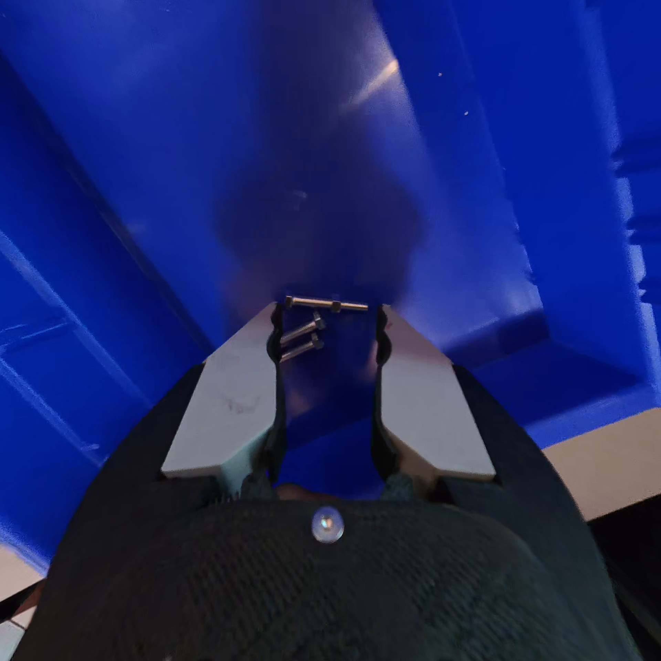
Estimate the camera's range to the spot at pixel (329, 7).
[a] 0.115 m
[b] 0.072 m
a
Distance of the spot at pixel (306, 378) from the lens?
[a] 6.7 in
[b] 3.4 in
a
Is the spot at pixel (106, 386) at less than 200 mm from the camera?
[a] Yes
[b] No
a
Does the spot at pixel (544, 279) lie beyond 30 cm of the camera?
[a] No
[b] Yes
a
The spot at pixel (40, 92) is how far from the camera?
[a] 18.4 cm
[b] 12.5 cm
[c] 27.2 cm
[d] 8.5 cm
b
